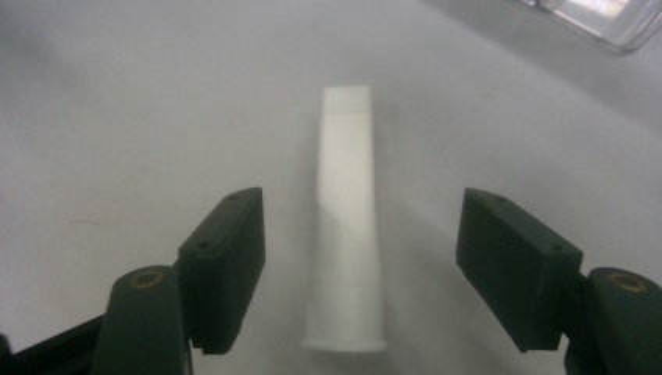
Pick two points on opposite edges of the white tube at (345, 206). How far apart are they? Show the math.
Actual size ≈ 8.8 cm
Opposite edges: (345, 86), (345, 352)
Size in the image = 352 − 86 = 266 px
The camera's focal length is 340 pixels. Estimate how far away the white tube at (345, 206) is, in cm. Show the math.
Distance = focal length × actual size ÷ size in the image = 340 × 8.8 ÷ 266 = 11.2 cm
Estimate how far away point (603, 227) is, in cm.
12.0
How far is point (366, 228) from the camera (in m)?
0.108
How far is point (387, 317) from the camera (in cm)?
11.9
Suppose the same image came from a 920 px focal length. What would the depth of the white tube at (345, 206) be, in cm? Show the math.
Distance = focal length × actual size ÷ size in the image = 920 × 8.8 ÷ 266 = 30.4 cm
